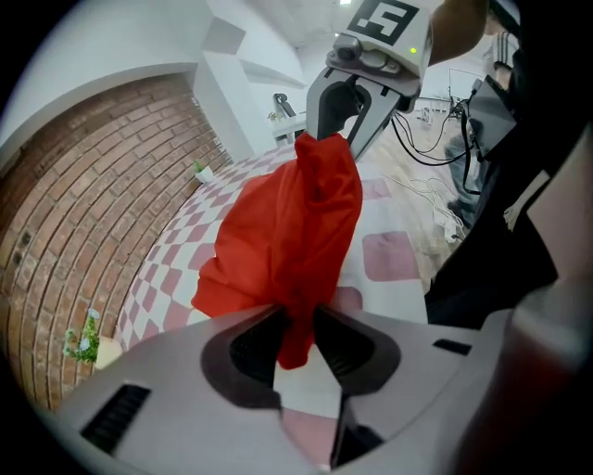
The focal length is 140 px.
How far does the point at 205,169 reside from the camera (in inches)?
23.77

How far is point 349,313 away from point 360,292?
64 millimetres

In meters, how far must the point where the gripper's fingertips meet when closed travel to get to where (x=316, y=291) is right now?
0.012

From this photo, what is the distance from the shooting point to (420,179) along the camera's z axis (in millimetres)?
1143

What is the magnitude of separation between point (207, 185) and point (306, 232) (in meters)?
0.723

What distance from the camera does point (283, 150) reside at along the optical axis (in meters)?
0.542

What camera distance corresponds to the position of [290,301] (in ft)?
0.370

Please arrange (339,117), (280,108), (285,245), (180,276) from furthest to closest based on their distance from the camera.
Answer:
(280,108), (180,276), (339,117), (285,245)

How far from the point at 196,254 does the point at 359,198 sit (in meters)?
0.334

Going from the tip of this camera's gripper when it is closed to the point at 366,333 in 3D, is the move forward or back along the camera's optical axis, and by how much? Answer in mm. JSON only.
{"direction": "back", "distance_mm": 51}

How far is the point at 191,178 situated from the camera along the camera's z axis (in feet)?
2.010

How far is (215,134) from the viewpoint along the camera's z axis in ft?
2.417

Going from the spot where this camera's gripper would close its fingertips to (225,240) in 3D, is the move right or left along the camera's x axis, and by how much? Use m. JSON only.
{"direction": "left", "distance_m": 0.095}

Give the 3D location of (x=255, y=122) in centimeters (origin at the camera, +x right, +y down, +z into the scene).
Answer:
(-30.6, -82.9, 83.8)

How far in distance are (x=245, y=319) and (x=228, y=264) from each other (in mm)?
80

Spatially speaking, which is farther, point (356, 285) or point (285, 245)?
point (356, 285)

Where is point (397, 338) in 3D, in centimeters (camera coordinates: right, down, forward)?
(4.6, 4.7, 4.9)

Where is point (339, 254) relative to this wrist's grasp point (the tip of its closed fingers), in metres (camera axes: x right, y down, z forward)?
(0.029, -0.038, 0.011)

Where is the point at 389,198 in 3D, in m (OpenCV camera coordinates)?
(0.156, -0.066, 0.210)

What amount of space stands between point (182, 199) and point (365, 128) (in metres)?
0.789

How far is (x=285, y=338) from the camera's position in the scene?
107mm

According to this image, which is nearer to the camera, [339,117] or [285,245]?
[285,245]

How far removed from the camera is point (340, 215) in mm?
124

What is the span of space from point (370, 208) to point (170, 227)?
0.684 m

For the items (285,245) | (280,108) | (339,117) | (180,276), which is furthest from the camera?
(280,108)

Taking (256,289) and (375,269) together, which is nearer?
(256,289)

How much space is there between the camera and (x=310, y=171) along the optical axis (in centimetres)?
13.0
